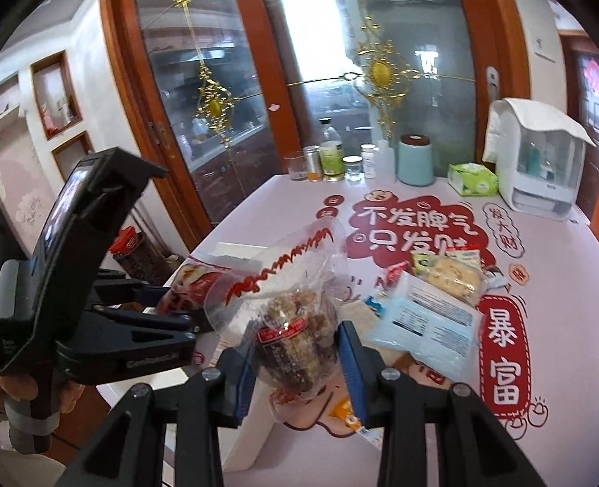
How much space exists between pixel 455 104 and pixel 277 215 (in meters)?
0.640

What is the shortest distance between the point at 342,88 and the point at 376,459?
864 millimetres

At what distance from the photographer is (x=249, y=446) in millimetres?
186

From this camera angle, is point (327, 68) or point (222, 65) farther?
point (222, 65)

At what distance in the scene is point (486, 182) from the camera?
51.7 centimetres

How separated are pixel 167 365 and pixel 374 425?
10.5cm

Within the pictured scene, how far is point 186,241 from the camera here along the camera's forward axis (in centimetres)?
141.2

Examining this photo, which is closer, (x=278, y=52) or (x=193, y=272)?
(x=193, y=272)

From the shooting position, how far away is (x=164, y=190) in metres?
1.194

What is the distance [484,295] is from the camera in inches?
12.57

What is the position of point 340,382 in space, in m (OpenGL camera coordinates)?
(0.054, -0.178, -0.279)

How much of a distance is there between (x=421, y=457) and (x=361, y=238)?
48.4 centimetres

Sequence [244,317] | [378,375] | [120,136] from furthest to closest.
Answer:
[120,136], [244,317], [378,375]

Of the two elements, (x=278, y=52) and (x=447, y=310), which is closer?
(x=447, y=310)

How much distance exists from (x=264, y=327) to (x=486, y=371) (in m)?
0.327

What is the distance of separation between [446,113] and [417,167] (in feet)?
0.733

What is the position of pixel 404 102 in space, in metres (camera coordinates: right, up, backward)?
(0.314, 0.434, -0.609)

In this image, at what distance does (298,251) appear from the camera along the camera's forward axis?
110 mm

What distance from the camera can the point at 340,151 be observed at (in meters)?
0.704

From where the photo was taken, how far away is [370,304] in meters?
0.346

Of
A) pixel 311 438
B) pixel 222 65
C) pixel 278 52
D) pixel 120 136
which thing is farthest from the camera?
pixel 120 136

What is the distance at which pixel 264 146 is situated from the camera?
2.981ft

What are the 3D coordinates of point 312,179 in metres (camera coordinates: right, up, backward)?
(0.043, 0.211, -0.786)
